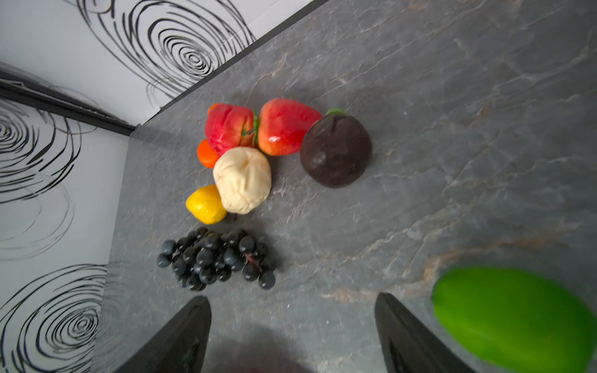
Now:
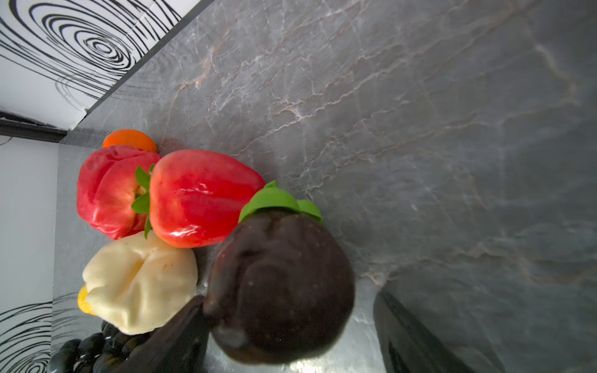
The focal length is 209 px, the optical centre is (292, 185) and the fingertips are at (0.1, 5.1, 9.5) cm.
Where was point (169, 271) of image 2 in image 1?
[263, 168]
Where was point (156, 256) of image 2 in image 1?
[257, 158]
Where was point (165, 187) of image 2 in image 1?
[273, 112]
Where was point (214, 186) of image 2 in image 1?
[298, 114]
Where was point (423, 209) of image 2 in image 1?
[409, 113]
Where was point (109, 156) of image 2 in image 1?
[228, 106]
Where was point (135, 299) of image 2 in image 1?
[248, 175]
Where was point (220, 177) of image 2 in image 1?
[300, 110]
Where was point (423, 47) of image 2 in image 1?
[409, 43]
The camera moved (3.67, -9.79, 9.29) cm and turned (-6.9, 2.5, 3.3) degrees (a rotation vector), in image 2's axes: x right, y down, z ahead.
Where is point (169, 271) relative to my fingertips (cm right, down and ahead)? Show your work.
In image 1: (263, 168)
Lens distortion: small
Without the rotation = (263, 168) rotated by (6.9, -2.5, -3.3) degrees = (251, 144)
Shift in y = 144 − 271 = -127 px
Pixels from centre = 144 − 185 = -41 px
Depth = (focal length × move down − pixels from centre × move ahead) ÷ shift = (209 × (-9.79) − (-41) × 9.29) ÷ (-127) = (-2046.11 − (-380.89)) ÷ (-127) = -1665.22 ÷ (-127) = 13.1 cm
Right of the camera ≈ -7.7 cm
Down from the camera ≈ 5.0 cm
Offset = (right, down, depth) − fingertips = (-7.7, 5.0, 13.1) − (0.1, 5.1, 9.5) = (-7.8, -0.1, 3.6) cm
If I closed now, would that point be between the fingertips? no
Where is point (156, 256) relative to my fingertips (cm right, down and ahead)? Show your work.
In image 1: (257, 158)
Lens distortion: small
Without the rotation = (257, 158) rotated by (6.9, -2.5, -3.3) degrees = (244, 134)
Shift in y = 134 − 256 = -122 px
Pixels from centre = 134 − 185 = -51 px
Depth = (focal length × move down − pixels from centre × move ahead) ÷ shift = (209 × (-9.79) − (-51) × 9.29) ÷ (-122) = (-2046.11 − (-473.79)) ÷ (-122) = -1572.32 ÷ (-122) = 12.9 cm
Right of the camera ≈ -8.3 cm
Down from the camera ≈ 4.1 cm
Offset = (right, down, depth) − fingertips = (-8.3, 4.1, 12.9) − (0.1, 5.1, 9.5) = (-8.4, -1.0, 3.4) cm
If I closed now, would that point be between the fingertips? no
